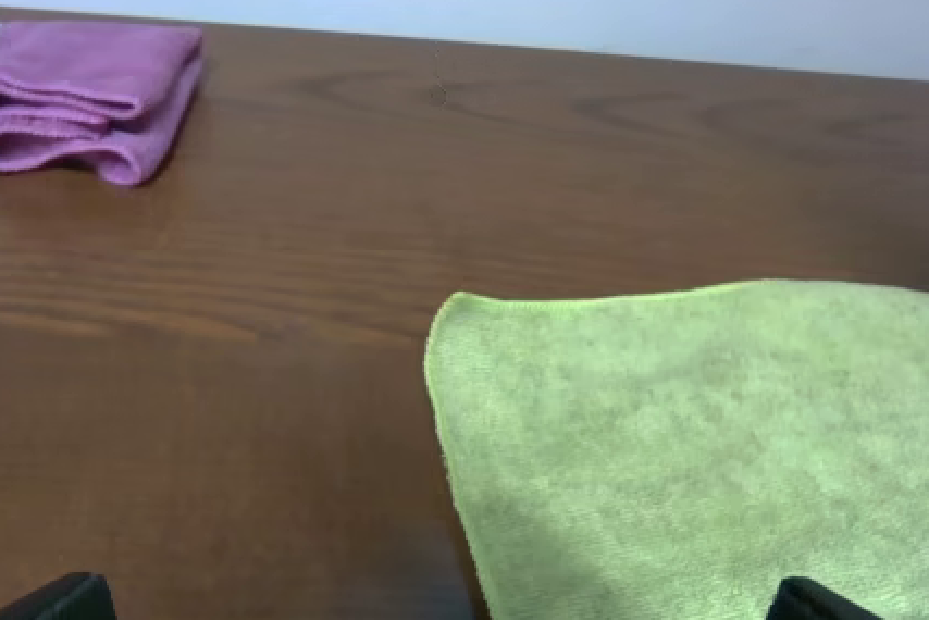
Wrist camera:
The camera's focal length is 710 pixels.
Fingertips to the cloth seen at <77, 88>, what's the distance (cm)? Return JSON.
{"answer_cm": 37.3}

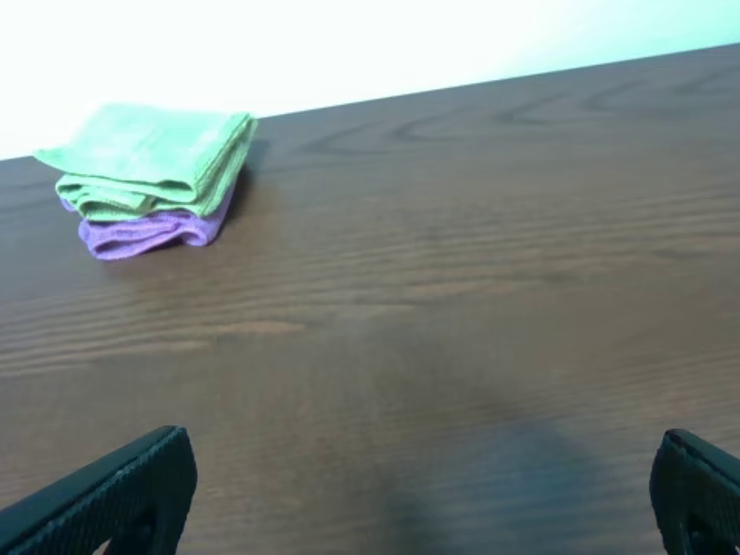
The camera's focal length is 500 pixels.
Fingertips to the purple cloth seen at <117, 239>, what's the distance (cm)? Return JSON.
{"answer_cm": 39.6}

